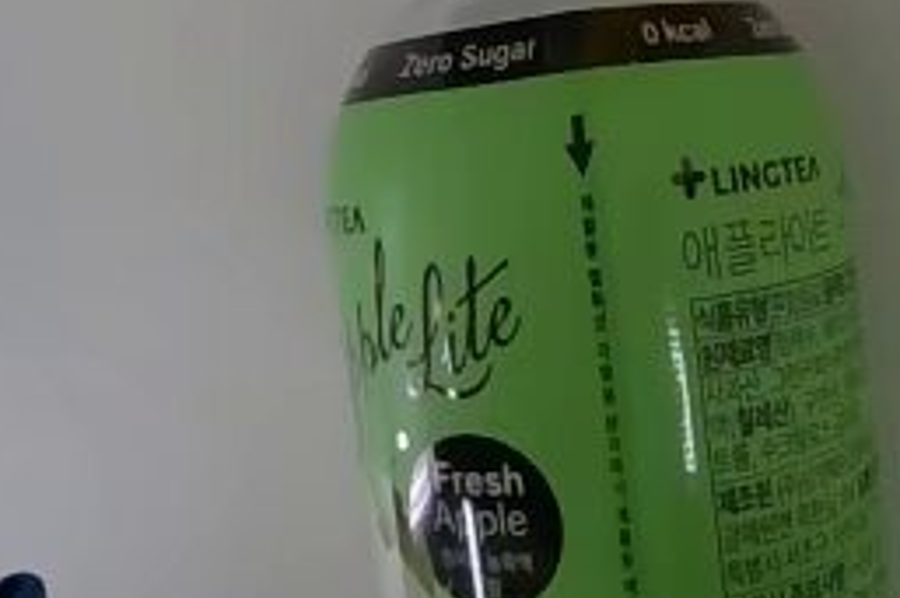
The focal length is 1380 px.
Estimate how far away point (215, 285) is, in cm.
23.4
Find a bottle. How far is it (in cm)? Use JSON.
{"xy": [597, 274], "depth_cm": 14.0}
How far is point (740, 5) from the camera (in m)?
0.15
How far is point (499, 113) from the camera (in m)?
0.14
